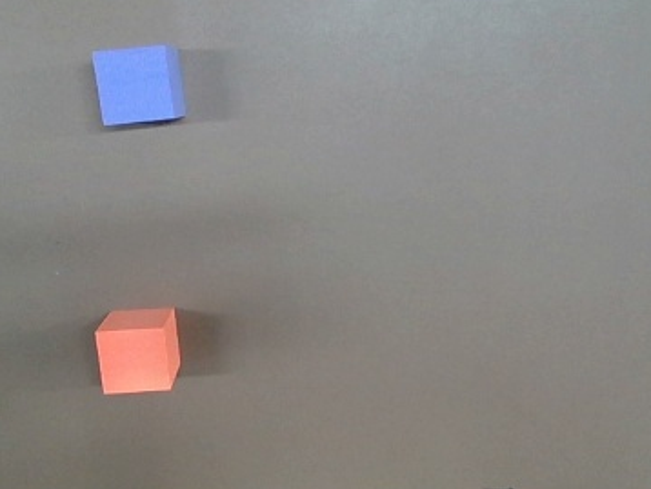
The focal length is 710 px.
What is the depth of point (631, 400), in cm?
71.2
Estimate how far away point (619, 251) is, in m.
0.674
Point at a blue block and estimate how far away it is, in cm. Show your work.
Position in the image: (139, 80)
Endpoints: (135, 48), (143, 122)
Apparent size = √((143 − 135)² + (122 − 48)²) = 74 px
Actual size ≈ 5.9 cm
Distance = focal length × actual size / apparent size = 710 × 5.9 / 74 = 56.6 cm
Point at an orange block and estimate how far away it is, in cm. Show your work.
Position in the image: (139, 349)
Endpoints: (134, 309), (141, 391)
Apparent size = √((141 − 134)² + (391 − 309)²) = 82 px
Actual size ≈ 7.7 cm
Distance = focal length × actual size / apparent size = 710 × 7.7 / 82 = 66.7 cm
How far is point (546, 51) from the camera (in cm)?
62.9
